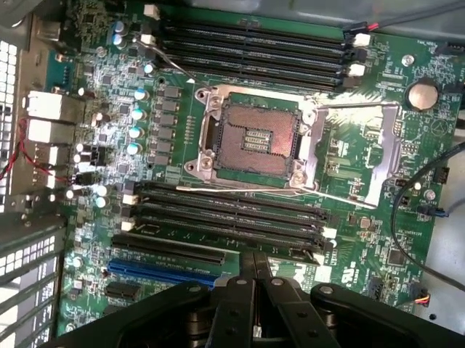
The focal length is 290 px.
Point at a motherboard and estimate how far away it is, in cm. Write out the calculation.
Location: (280, 154)
Edge pixels: (73, 166), (451, 144)
Size in pixels = √((451 − 73)² + (166 − 144)²) = 379 px
Physical size ≈ 29.1 cm
Depth = focal length × physical size / size in pixels = 290 × 29.1 / 379 = 22.3 cm
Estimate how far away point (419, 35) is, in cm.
20.1
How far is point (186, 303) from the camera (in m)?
0.093
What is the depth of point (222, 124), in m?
0.216
